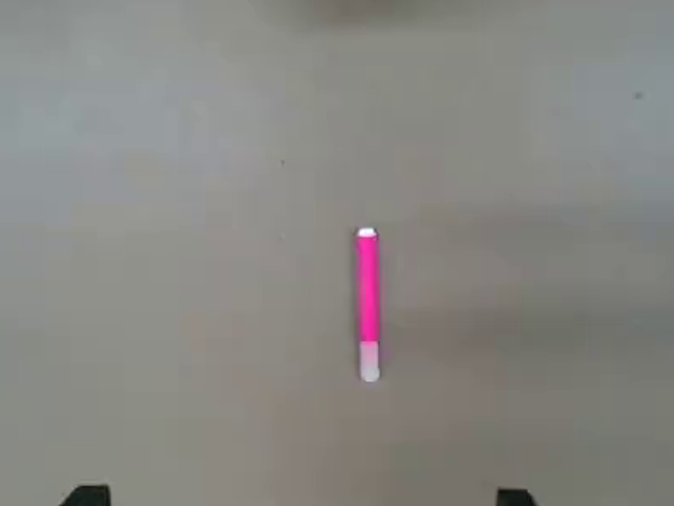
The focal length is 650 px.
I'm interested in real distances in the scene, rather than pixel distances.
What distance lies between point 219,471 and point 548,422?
302 millimetres

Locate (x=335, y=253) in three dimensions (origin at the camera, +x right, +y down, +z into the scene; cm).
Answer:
(-0.1, 0.1, 55.9)

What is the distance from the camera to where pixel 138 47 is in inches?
21.18

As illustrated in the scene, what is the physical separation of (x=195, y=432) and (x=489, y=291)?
290mm

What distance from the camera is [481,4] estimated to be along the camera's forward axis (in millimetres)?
534

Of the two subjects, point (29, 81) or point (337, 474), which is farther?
point (337, 474)

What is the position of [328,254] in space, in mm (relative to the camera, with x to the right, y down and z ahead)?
(-7, 2, 559)

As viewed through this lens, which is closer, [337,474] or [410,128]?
[410,128]

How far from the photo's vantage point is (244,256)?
559mm

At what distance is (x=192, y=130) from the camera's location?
1.792 ft

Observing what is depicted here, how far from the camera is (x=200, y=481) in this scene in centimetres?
58.5

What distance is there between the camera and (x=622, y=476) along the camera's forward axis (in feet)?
1.922

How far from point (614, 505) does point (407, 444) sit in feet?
0.667

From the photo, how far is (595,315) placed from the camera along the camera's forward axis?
56.6cm

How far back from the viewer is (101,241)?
21.96 inches

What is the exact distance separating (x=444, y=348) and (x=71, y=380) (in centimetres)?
33.1

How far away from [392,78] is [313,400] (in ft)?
0.933

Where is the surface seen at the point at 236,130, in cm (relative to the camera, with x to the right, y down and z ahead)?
(-8.3, -10.1, 54.6)

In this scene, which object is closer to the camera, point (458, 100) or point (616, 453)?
point (458, 100)

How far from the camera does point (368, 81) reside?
0.542 m

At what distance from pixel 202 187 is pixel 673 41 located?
406 mm
